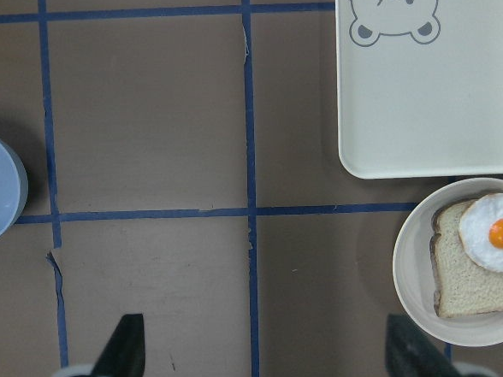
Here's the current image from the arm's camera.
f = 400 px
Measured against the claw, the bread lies right.
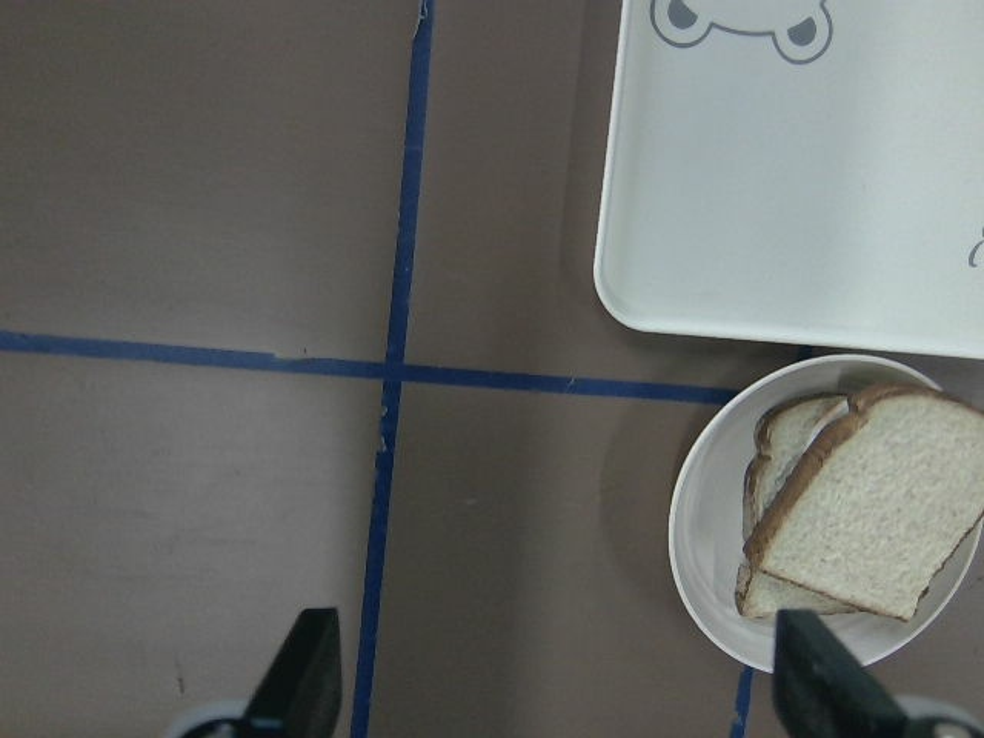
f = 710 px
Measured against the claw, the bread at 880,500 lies right.
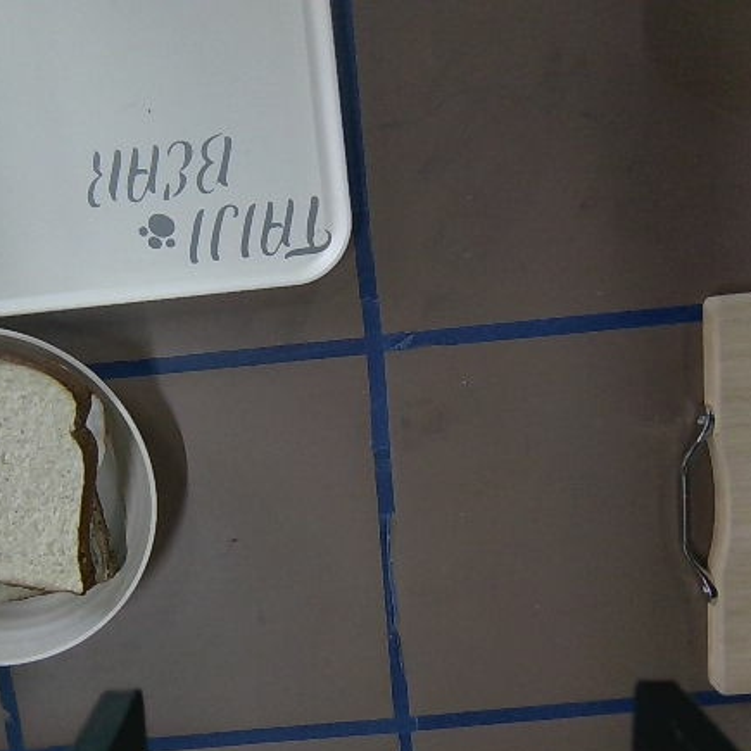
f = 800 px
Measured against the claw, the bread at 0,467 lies left.
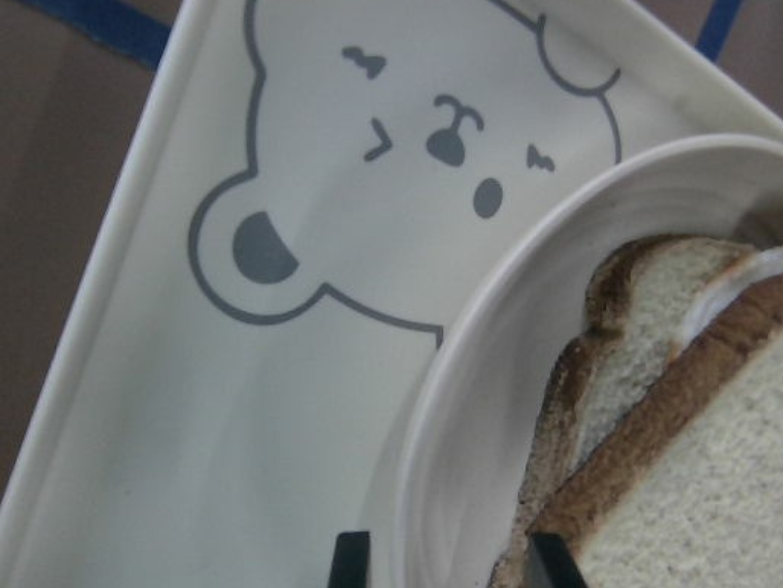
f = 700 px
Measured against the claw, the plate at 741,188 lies right.
